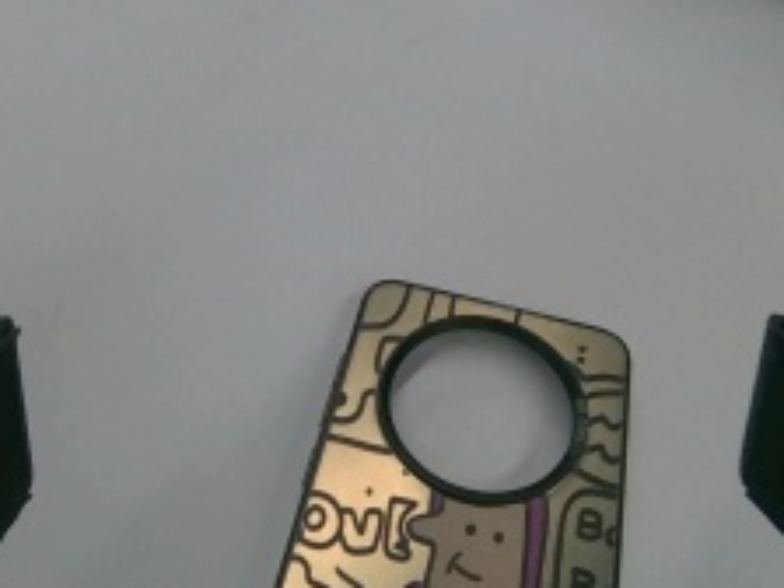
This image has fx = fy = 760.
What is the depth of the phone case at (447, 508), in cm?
19.1
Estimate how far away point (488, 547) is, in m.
0.19
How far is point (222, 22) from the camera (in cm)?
31.5
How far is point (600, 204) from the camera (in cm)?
26.1
